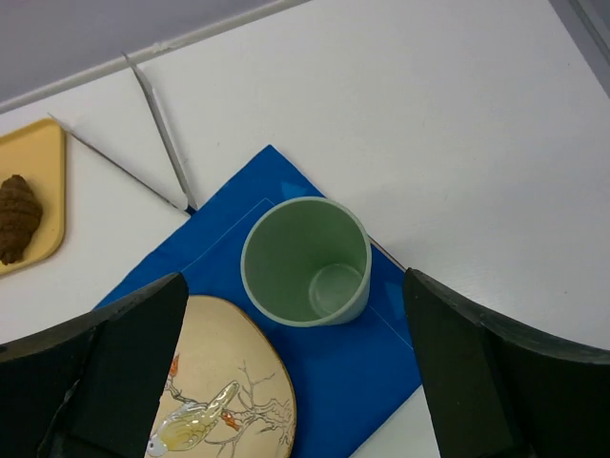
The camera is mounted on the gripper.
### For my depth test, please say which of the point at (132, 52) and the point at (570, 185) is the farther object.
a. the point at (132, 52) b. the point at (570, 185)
a

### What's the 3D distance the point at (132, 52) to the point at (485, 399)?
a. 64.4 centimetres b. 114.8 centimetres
a

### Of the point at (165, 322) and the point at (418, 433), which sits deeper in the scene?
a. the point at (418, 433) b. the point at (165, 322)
a

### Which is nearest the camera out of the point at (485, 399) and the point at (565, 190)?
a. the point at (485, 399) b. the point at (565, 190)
a

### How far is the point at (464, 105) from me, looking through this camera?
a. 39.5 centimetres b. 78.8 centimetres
a

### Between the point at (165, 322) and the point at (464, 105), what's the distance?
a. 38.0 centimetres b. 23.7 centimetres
a

